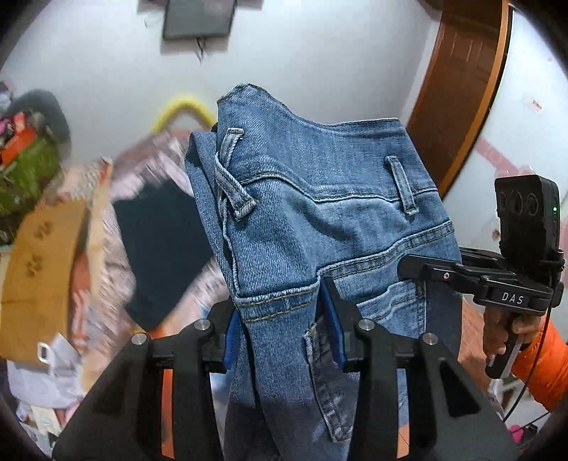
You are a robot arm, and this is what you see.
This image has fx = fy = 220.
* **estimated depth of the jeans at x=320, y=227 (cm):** 11.6
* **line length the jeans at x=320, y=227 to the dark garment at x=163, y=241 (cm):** 37.7
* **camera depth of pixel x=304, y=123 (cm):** 13.0
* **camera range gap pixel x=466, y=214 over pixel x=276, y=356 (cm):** 97.4
